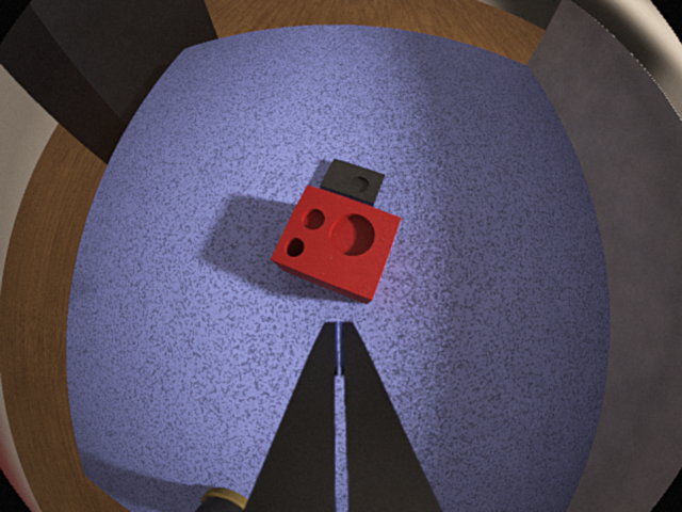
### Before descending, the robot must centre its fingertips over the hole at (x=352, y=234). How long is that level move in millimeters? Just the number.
91

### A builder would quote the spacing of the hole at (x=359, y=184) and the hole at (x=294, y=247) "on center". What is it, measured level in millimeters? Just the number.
127

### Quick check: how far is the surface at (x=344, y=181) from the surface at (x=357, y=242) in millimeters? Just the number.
108

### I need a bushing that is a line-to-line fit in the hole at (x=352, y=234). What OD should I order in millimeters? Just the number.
47

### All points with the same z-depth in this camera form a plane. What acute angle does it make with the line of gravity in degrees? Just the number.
75

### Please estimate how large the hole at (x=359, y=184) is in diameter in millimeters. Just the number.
25

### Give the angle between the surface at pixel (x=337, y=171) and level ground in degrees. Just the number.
0

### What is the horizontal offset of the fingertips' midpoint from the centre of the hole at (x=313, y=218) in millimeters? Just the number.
112

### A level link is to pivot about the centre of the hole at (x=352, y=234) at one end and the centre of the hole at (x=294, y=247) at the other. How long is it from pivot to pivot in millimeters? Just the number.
62

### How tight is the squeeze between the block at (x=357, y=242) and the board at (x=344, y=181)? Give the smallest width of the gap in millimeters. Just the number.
29

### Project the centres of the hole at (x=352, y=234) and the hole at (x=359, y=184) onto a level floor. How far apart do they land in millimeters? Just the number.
91

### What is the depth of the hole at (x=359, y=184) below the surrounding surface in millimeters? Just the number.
5

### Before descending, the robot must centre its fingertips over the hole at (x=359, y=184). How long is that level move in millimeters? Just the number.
182

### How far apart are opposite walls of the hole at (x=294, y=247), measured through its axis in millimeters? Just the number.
21

